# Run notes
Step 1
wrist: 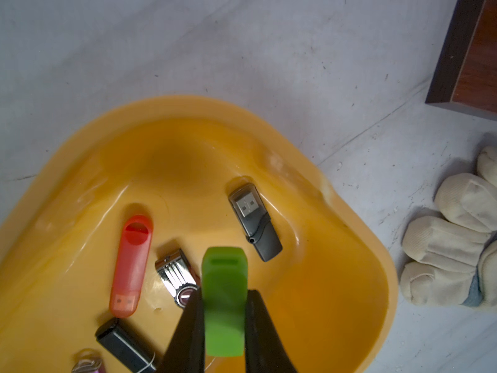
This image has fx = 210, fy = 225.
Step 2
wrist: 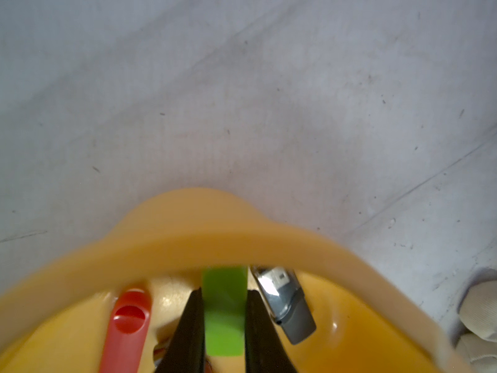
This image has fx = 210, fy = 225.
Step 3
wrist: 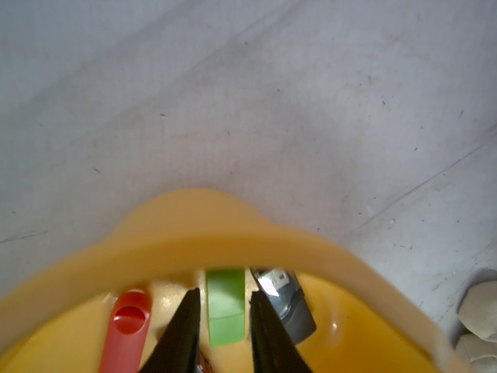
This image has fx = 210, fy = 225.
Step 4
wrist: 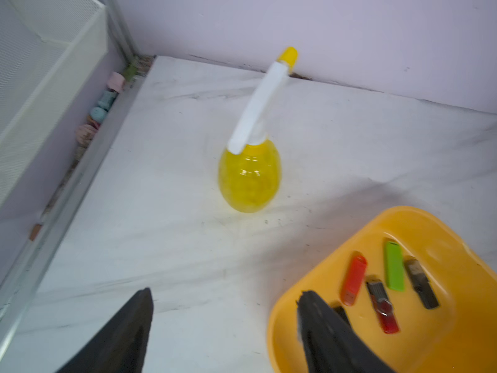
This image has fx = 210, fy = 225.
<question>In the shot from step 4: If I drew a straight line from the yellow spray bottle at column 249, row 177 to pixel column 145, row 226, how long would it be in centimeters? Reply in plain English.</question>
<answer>Close to 18.5 cm.</answer>
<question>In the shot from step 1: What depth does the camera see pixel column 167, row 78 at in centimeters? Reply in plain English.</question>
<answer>Maybe 11.1 cm.</answer>
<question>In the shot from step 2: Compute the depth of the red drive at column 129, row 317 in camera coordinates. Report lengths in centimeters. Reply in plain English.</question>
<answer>9.0 cm from the camera.</answer>
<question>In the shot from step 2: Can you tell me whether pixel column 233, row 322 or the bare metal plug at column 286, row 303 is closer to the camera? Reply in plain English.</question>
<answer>pixel column 233, row 322</answer>
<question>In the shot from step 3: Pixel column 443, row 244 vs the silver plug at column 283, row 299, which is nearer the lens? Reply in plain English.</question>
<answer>That's the silver plug at column 283, row 299.</answer>
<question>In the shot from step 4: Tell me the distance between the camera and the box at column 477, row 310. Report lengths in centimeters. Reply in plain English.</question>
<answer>About 27.1 cm.</answer>
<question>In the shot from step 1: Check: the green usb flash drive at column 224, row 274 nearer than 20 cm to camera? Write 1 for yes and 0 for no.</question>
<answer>1</answer>
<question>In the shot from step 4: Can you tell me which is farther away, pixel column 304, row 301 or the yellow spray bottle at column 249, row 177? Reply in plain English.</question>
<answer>Farther: the yellow spray bottle at column 249, row 177</answer>
